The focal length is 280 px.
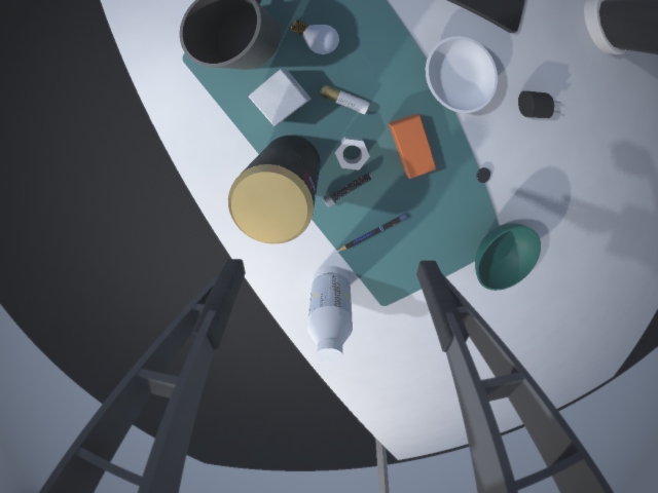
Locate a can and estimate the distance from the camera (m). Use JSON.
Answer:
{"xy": [277, 191], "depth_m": 0.193}

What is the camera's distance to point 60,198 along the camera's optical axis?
0.98m

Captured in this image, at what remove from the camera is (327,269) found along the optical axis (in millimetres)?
378

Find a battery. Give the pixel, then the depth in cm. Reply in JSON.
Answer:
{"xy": [344, 99], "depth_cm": 25.0}

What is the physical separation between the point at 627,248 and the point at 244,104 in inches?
29.91

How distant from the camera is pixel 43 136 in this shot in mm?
783

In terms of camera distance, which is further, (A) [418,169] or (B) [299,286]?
(B) [299,286]

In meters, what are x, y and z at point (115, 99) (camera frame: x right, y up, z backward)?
(-0.830, 0.574, -0.754)

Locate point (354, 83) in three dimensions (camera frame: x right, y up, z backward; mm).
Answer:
(26, 167, -253)

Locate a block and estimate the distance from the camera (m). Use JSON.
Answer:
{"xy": [412, 145], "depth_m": 0.269}

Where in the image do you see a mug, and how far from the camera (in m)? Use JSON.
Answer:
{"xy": [228, 34], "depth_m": 0.217}

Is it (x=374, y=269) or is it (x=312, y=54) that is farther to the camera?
(x=374, y=269)

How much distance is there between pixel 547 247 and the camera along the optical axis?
0.36 meters

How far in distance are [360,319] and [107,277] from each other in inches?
61.79

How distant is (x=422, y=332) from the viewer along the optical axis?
0.46m

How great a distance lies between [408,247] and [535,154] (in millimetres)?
218

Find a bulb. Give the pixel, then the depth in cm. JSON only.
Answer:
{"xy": [317, 36], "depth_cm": 20.3}

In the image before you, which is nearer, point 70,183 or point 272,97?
point 272,97

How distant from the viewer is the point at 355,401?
616 millimetres

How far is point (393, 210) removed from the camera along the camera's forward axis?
33.2 centimetres

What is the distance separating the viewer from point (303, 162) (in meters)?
0.22

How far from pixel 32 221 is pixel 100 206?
799 millimetres

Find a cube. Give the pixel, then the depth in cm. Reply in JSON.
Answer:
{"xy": [279, 97], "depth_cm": 22.7}
